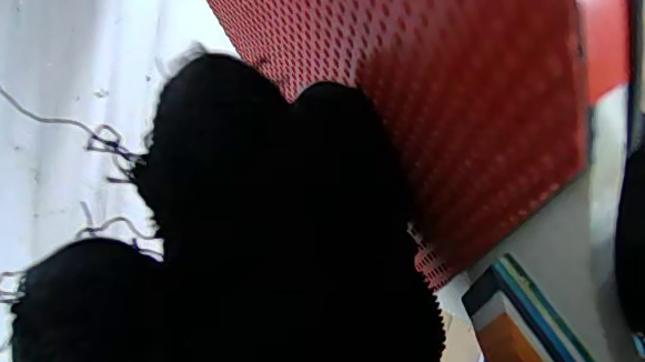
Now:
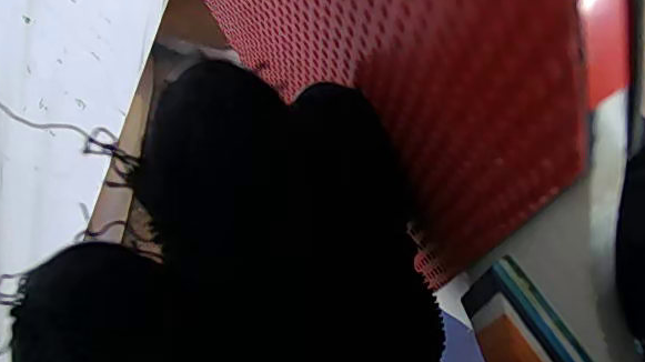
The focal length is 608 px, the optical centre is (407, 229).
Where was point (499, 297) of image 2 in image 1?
on the gripper
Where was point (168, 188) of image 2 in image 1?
on the gripper
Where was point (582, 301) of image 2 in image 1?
on the gripper
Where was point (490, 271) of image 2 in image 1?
on the gripper
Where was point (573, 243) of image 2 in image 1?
on the gripper
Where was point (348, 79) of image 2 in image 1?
on the gripper
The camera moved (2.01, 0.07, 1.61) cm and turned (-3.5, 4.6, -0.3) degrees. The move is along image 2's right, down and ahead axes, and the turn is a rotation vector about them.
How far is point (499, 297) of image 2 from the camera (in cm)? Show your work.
In image 1: it moves with the camera, so can't triangulate
Depth by eye ≈ 8.8 cm
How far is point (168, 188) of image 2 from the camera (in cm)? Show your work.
In image 1: it moves with the camera, so can't triangulate
Depth by eye ≈ 7.9 cm
